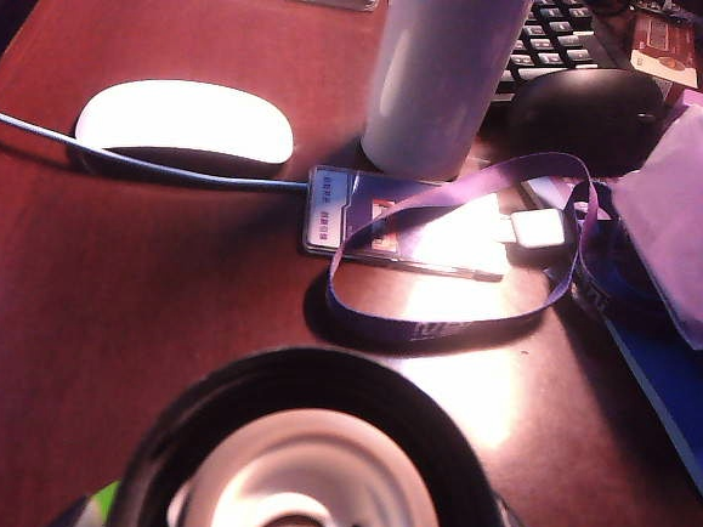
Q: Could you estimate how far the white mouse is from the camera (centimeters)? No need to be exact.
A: 30
